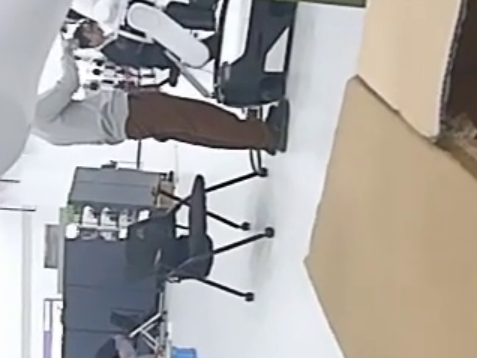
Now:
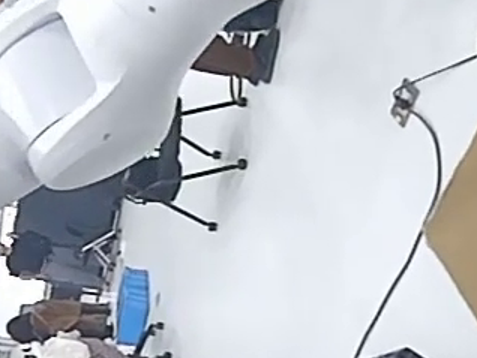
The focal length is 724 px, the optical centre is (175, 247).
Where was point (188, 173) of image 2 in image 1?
[219, 246]
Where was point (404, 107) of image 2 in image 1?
hidden
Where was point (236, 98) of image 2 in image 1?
[256, 169]
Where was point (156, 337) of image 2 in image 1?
out of view
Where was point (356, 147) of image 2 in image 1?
hidden
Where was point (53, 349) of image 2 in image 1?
out of view
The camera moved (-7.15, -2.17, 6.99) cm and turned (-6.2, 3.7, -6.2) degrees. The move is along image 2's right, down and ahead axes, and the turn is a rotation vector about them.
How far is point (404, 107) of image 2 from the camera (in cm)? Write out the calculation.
Match in image 1: hidden, so can't triangulate
Depth by eye: about 206.8 cm
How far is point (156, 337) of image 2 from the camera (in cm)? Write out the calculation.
Match in image 1: out of view, so can't triangulate
Depth by eye: about 447.6 cm
